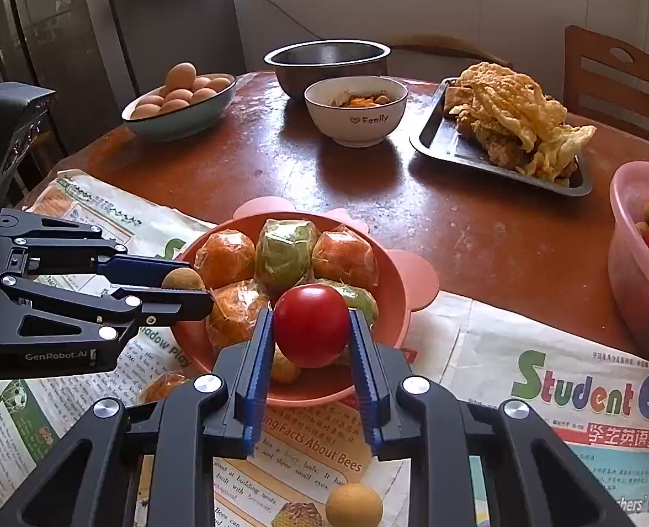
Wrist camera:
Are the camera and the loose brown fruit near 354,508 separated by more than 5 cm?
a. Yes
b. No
a. Yes
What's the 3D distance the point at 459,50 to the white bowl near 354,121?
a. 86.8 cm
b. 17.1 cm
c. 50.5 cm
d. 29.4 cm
a. 86.8 cm
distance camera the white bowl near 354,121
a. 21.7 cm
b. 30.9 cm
b. 30.9 cm
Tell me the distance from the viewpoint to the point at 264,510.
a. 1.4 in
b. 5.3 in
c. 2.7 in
b. 5.3 in
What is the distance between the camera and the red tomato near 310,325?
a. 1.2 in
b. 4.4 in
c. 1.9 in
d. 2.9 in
b. 4.4 in
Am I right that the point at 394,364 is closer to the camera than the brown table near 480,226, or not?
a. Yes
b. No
a. Yes
